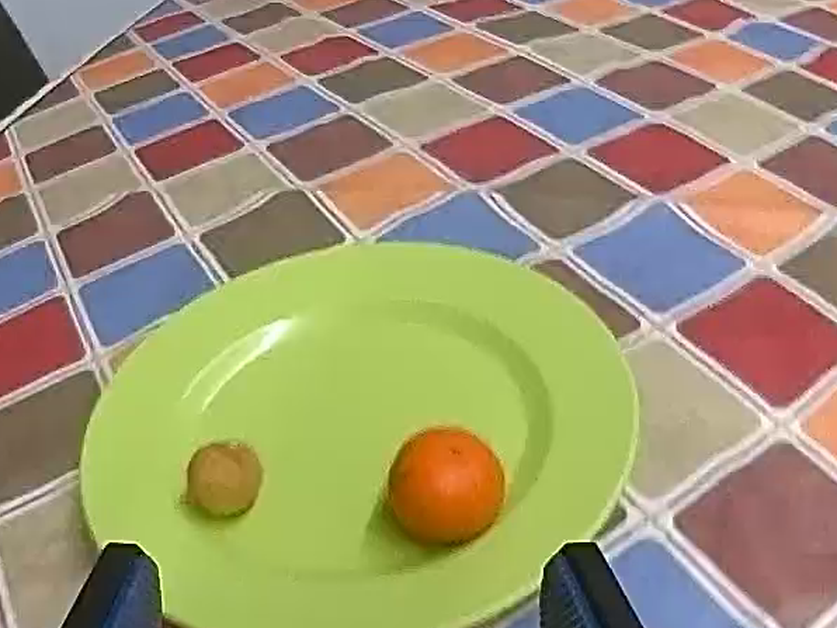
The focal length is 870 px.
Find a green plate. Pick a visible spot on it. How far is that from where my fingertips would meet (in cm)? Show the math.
Where the fingertips would meet: at (357, 566), depth ≈ 12.9 cm
Green plate: at (325, 357), depth ≈ 38.7 cm
Forward = object depth - fingertip depth = 38.7 - 12.9 = 25.8 cm
Right of the fingertips ≈ -1.2 cm
Down from the fingertips ≈ -2.3 cm
Distance = sqrt(forward^2 + right^2 + down^2) = sqrt(25.8^2 + (-1.2)^2 + (-2.3)^2) = 25.9 cm
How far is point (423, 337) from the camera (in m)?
0.388
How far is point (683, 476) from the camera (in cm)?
30.9
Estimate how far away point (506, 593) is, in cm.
26.1
